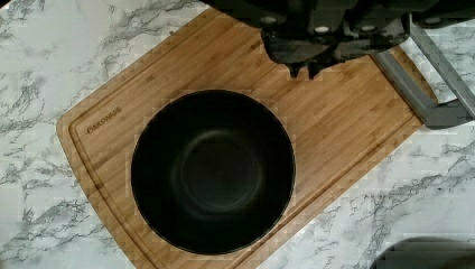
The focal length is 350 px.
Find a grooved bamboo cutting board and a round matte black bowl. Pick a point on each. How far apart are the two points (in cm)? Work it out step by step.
Grooved bamboo cutting board: pixel (345, 114), depth: about 42.9 cm
Round matte black bowl: pixel (213, 163), depth: about 41.5 cm
Offset in the image plane: about 17.3 cm
Depth offset = 42.9 - 41.5 = 1.4 cm
Distance = sqrt(offset in the image plane^2 + depth offset^2) = sqrt(17.3^2 + 1.4^2) = 17.4 cm
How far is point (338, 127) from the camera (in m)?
0.43
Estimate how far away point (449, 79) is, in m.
0.37
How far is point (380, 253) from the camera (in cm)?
40.9
